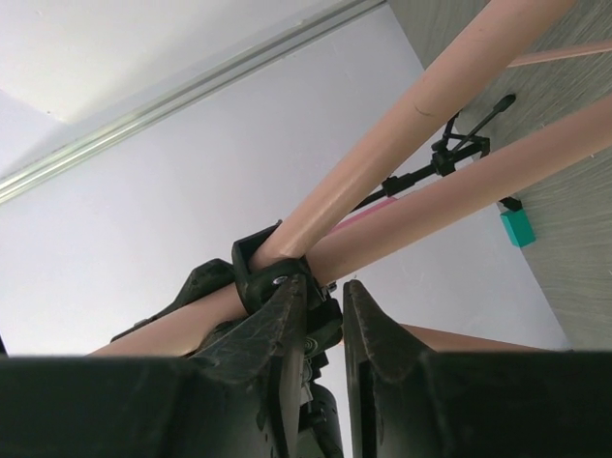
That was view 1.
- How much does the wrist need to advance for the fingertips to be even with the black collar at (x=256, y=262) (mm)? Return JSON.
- {"estimate_mm": 8}
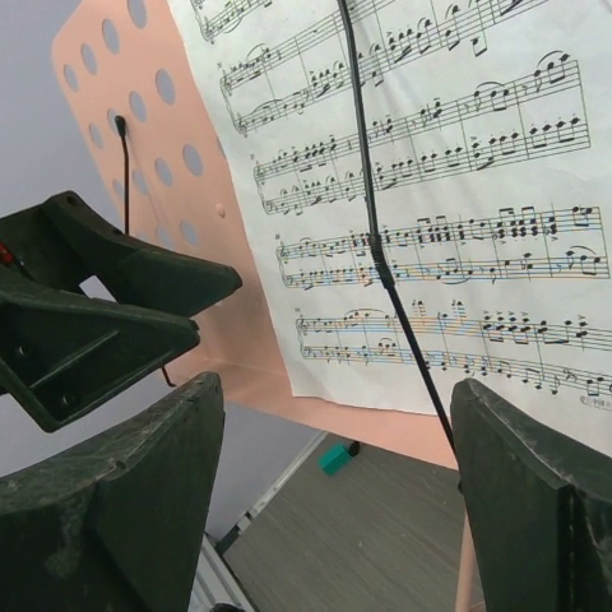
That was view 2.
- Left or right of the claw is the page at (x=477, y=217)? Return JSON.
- {"estimate": "right"}
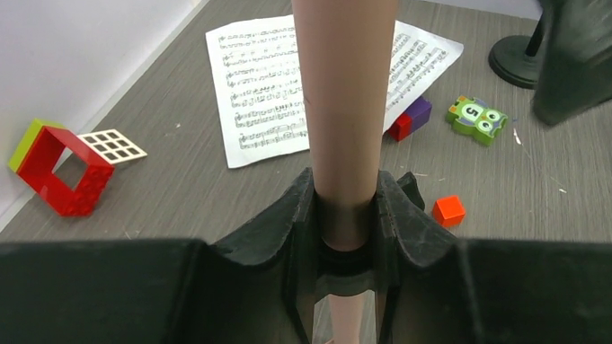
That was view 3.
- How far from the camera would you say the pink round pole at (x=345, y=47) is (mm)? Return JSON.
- {"estimate_mm": 75}
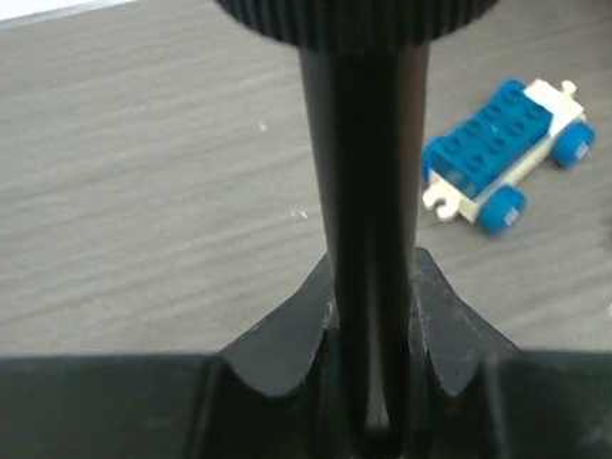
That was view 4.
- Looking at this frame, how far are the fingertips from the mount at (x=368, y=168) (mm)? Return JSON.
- {"estimate_mm": 85}
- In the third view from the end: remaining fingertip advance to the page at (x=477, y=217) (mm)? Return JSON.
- {"estimate_mm": 73}
